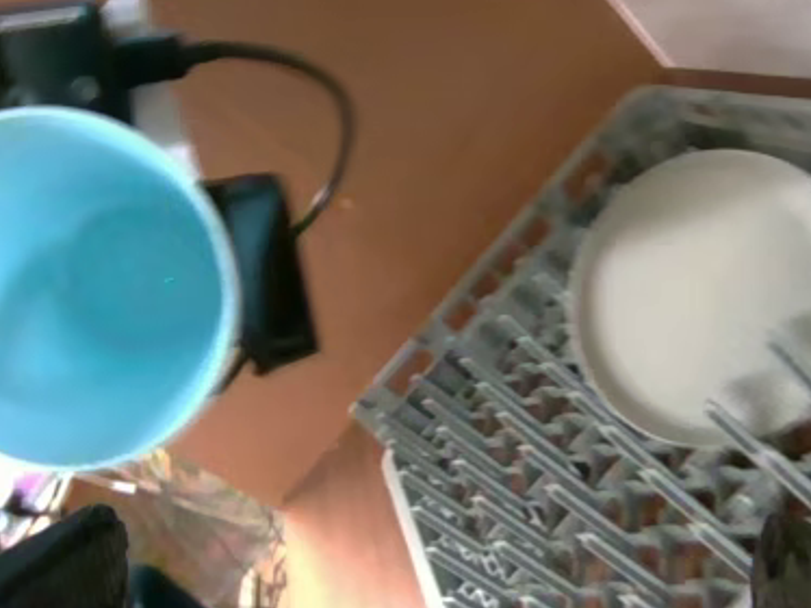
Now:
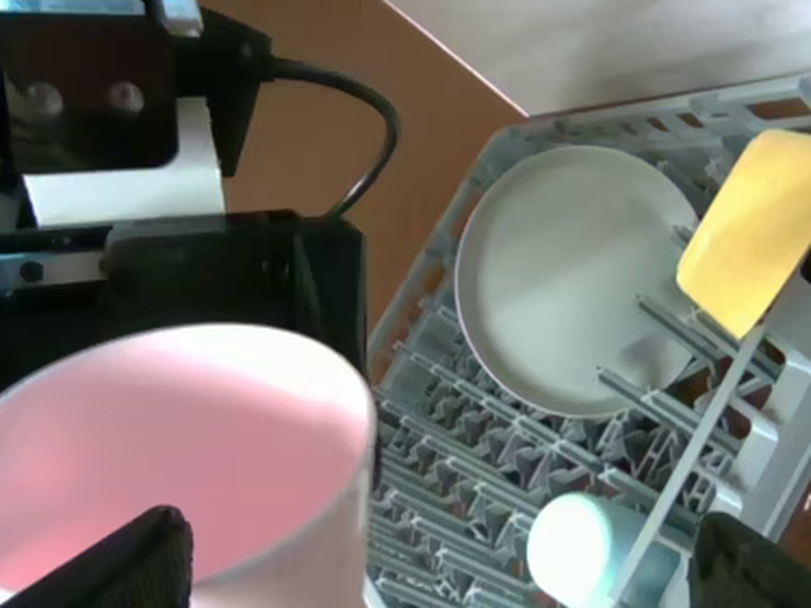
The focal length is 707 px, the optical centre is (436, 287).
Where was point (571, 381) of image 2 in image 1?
[667, 399]
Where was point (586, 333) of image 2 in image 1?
[700, 354]
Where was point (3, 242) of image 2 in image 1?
moved
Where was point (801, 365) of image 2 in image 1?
out of view
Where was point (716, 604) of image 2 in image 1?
on the gripper
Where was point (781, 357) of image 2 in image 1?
out of view
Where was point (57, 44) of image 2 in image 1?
moved
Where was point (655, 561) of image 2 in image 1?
out of view
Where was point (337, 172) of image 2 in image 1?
[455, 98]
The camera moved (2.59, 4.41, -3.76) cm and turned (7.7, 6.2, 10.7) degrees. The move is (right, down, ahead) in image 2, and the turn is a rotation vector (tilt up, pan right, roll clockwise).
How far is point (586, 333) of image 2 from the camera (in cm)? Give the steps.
Same point in image 1: (700, 354)
Lens distortion: small
With the camera's turn undone = (700, 354) rotated by (-7.7, -6.2, -10.7) degrees = (636, 404)
Shift in y = 404 - 333 = 71 px
Pixels from centre = 404 - 287 = 117 px
Depth = (focal length * move down - pixels from centre * move ahead) / shift = (707 * 4.41 - 117 * (-3.76)) / 71 = (3117.87 - (-439.92)) / 71 = 3557.79 / 71 = 50.1 cm
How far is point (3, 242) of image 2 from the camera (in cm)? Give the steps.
Same point in image 1: it moved, so can't triangulate
Depth ~ 19.0 cm
